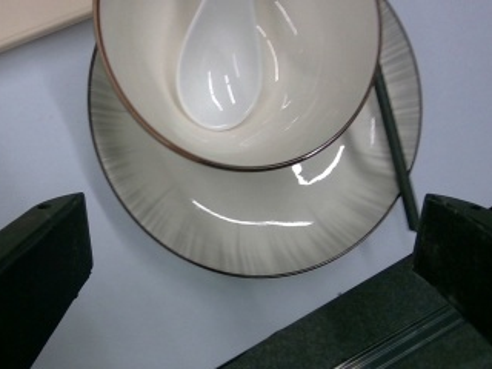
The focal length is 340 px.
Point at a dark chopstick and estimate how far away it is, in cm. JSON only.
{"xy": [394, 149], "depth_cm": 18.4}
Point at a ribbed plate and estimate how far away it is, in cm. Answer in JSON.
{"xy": [257, 223], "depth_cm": 19.9}
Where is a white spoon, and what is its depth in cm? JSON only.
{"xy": [225, 65], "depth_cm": 16.9}
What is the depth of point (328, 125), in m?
0.145
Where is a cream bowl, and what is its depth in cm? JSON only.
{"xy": [282, 85], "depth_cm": 18.2}
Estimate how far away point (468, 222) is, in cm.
7.4
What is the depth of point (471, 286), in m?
0.073
